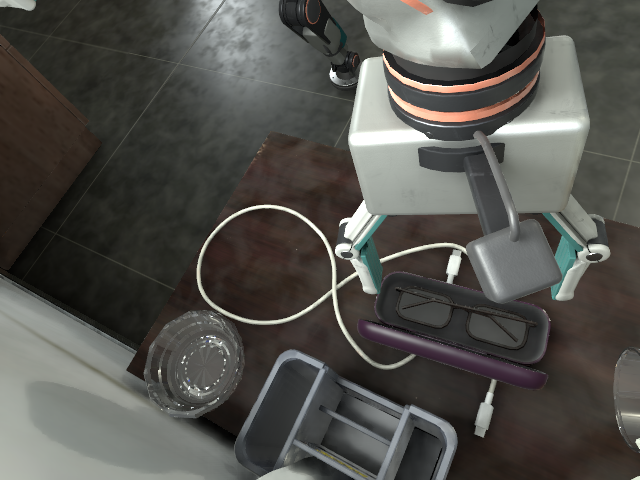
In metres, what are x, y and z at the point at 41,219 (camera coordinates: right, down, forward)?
(-0.735, -0.054, 1.231)

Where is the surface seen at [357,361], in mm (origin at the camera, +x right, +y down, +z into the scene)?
(35, 112, 431)

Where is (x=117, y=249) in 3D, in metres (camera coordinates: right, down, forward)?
(-0.495, 0.023, 1.139)

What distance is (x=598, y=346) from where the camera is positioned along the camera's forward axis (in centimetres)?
38.9

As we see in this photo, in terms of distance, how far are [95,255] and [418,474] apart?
1009 millimetres

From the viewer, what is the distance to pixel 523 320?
395 millimetres

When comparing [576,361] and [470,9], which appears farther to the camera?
[576,361]

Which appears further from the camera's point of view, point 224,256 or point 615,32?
point 615,32

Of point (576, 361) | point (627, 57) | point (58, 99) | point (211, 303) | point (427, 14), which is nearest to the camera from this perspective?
point (427, 14)

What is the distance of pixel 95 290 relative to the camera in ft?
3.612

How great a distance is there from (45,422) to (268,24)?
1345 mm

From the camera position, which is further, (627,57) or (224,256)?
(627,57)

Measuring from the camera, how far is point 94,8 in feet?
5.369

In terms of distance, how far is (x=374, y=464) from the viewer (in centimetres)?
38.7

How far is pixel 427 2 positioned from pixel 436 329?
1.059ft

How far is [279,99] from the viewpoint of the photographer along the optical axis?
1.228 m

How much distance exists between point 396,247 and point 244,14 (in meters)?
1.214

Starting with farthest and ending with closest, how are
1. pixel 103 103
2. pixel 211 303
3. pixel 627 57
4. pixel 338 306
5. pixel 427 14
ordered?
1. pixel 103 103
2. pixel 627 57
3. pixel 211 303
4. pixel 338 306
5. pixel 427 14

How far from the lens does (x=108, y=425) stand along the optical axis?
11.67 inches

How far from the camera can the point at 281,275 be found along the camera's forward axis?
489 mm

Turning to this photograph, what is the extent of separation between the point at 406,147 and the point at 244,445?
25.0 cm

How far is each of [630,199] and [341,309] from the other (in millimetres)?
731

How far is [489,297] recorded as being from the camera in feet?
0.557
